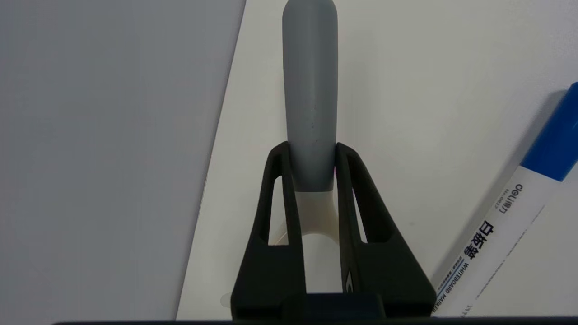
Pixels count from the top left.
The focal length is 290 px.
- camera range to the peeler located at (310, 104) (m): 0.12
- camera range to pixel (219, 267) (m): 0.25
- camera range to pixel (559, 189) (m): 0.13
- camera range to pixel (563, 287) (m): 0.13
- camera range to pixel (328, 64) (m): 0.11
